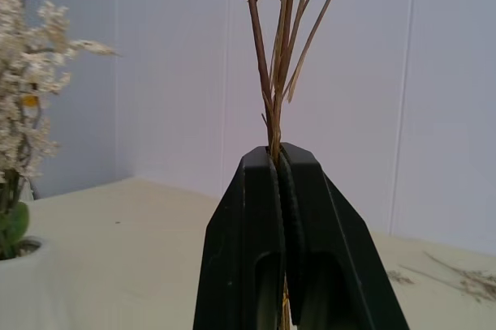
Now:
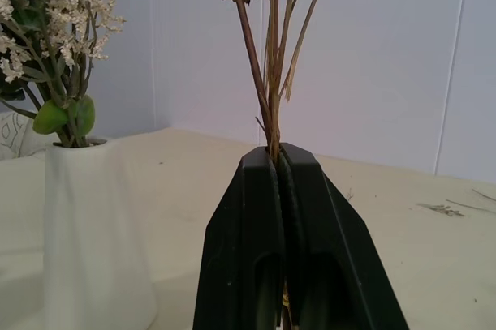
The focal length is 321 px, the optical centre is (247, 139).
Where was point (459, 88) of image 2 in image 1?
[408, 154]
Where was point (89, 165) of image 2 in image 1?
[16, 278]
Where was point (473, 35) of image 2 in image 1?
[417, 106]
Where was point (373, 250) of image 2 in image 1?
on the gripper
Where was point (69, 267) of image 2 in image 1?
out of view
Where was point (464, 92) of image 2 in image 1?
[412, 157]
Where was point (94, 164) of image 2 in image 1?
[22, 275]
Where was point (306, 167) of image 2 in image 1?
on the gripper
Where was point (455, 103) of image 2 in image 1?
[405, 167]
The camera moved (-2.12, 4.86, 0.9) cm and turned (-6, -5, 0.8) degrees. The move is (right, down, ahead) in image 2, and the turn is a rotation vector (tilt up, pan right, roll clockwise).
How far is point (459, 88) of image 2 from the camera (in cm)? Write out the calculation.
Match in image 1: (408, 154)
Lens distortion: small
With the camera's turn undone = (408, 154) rotated by (6, 5, -0.8) degrees = (445, 118)
Shift in y = 118 - 88 = 30 px
Pixels from centre = 118 - 139 = -21 px
Depth = (focal length × move down - pixels from centre × move ahead) / shift = (321 × 4.86 - (-21) × 0.9) / 30 = (1560.06 - (-18.9)) / 30 = 1578.96 / 30 = 52.6 cm
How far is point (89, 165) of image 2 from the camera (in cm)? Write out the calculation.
Match in image 1: (16, 278)
Lens distortion: small
With the camera's turn undone = (16, 278) rotated by (6, 5, -0.8) degrees = (65, 236)
Shift in y = 236 - 165 = 71 px
Pixels from centre = 236 - 139 = 97 px
Depth = (focal length × move down - pixels from centre × move ahead) / shift = (321 × 4.86 - 97 × 0.9) / 71 = (1560.06 - 87.3) / 71 = 1472.76 / 71 = 20.7 cm
